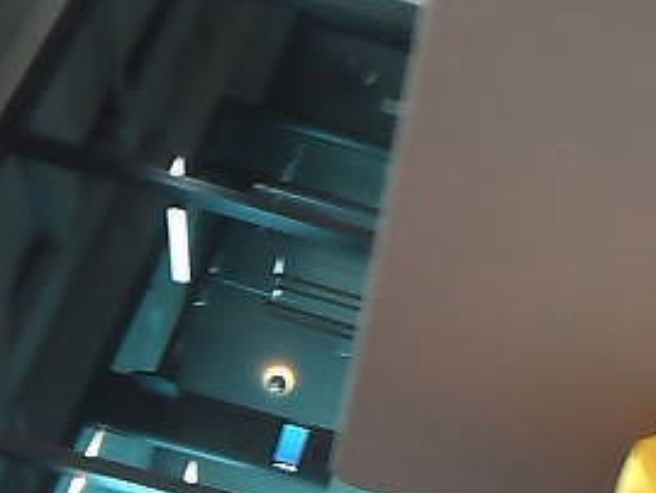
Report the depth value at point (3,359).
Point (3,359) appears at a camera distance of 4.332 meters.
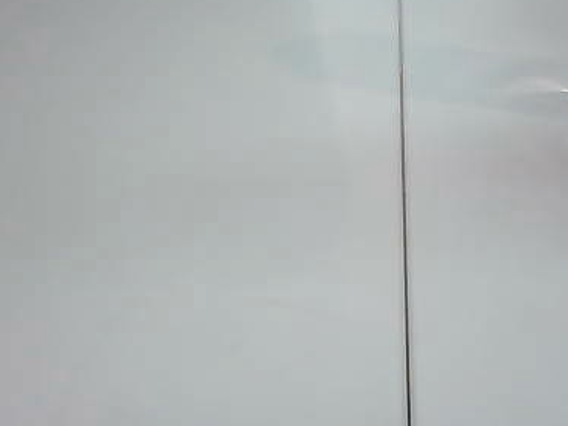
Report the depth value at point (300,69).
Point (300,69) appears at a camera distance of 0.419 meters.
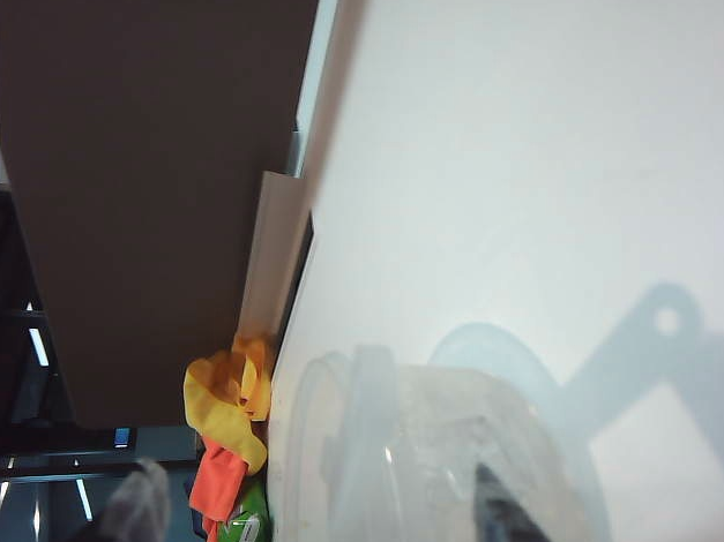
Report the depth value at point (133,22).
Point (133,22) appears at a camera distance of 0.515 meters.
